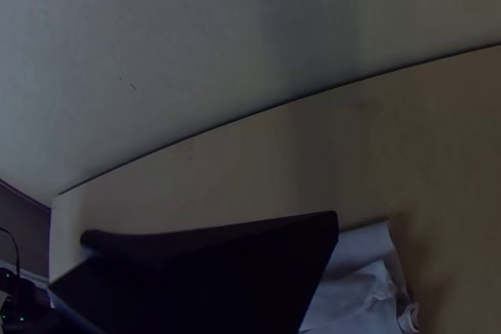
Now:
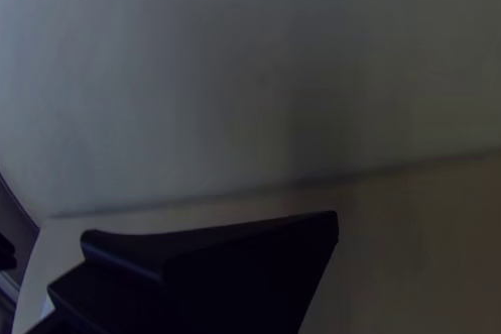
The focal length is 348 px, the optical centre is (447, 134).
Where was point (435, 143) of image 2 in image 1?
[466, 26]
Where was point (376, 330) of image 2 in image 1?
[423, 265]
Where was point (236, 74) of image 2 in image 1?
out of view
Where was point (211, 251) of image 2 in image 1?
on the gripper
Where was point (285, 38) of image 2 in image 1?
out of view
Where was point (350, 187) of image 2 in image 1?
[368, 87]
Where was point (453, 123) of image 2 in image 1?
[487, 3]
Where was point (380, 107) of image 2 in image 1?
out of view
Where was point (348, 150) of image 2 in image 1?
[361, 45]
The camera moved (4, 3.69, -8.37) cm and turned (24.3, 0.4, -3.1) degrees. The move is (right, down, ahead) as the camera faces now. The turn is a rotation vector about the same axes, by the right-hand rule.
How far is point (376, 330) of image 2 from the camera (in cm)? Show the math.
Match in image 1: (423, 265)
Lens distortion: too large to triangulate
Depth by eye ≈ 32.3 cm
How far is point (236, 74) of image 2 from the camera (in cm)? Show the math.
Match in image 1: out of view, so can't triangulate
Depth by eye ≈ 38.3 cm
